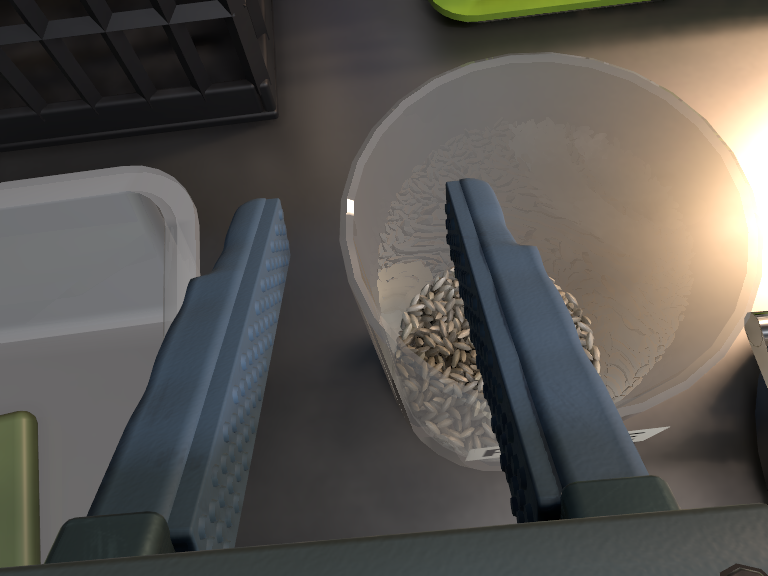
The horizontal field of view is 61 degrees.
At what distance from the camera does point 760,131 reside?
300 millimetres

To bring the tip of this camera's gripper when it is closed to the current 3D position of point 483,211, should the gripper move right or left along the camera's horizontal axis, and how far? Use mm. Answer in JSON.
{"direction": "right", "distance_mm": 27}

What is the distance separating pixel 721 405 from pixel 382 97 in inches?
7.96

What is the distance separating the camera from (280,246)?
15.5 cm

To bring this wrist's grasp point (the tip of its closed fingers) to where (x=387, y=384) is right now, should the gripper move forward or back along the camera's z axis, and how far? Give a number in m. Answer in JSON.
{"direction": "forward", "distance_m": 0.098}

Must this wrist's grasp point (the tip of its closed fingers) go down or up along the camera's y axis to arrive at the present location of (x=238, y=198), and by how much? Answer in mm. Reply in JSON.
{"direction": "up", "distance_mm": 24}

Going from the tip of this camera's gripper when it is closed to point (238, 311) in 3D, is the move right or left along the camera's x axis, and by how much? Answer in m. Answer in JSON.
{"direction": "left", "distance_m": 0.022}

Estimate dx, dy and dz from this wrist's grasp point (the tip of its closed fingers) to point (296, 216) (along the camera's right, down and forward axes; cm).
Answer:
(-3.5, -1.5, 12.9)

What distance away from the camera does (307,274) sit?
28.5 centimetres

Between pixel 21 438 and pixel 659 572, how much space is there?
0.254m

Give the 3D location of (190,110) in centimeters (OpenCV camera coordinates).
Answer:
(-9.0, -8.3, 30.4)

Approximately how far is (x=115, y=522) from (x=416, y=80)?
0.282m

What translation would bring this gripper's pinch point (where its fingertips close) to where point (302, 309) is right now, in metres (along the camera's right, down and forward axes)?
(-0.030, 0.027, 0.112)

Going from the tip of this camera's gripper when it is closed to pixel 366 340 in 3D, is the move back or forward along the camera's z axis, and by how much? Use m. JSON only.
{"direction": "forward", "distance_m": 0.105}

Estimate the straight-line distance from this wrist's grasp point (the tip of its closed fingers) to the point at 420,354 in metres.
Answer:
0.088

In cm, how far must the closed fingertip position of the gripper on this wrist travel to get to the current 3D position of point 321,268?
12.1

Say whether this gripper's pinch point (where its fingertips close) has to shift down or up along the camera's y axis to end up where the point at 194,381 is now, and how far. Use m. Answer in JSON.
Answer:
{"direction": "down", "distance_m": 0.032}

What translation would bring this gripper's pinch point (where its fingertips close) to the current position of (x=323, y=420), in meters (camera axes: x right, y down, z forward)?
(-0.019, 0.071, 0.093)

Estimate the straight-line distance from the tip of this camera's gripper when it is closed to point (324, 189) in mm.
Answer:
139

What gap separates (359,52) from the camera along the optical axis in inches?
13.00
